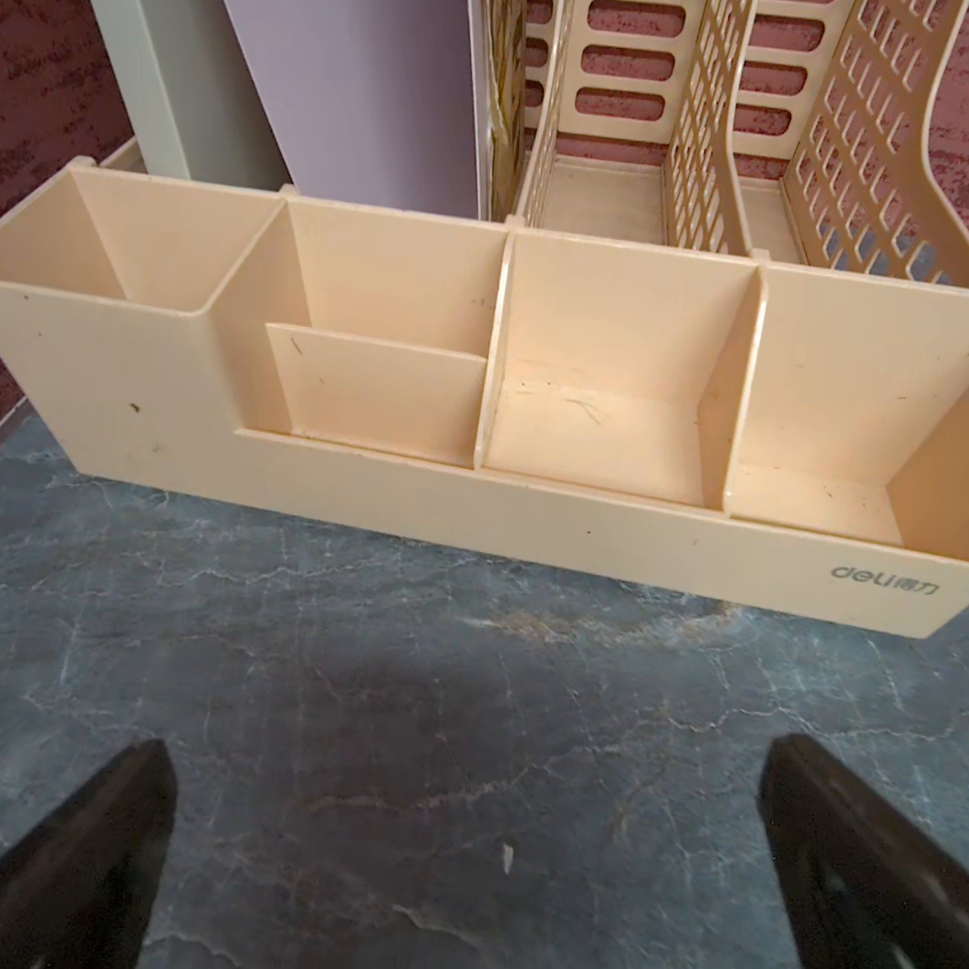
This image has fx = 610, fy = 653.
Please say whether the tan organizer near column 547, row 447 lies to the right of the robot's hand. Reply YES or NO.
YES

remaining gripper advance to the tan organizer near column 547, row 447? No need to be exact. Don't use digits.
fourteen centimetres

